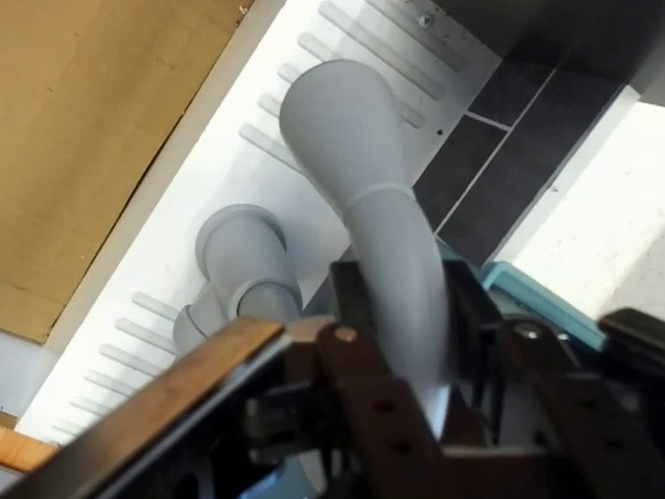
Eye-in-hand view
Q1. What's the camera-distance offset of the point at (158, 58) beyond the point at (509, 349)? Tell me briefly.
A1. 0.284 m.

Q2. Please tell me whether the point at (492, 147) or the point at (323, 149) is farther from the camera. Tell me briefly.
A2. It's the point at (492, 147).

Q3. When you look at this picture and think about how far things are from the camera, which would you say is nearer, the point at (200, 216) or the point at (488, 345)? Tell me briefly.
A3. Closer: the point at (488, 345)

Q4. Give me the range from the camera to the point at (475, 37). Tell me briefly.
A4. 0.347 m, roughly.

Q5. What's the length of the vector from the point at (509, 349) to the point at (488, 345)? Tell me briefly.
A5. My estimate is 0.012 m.

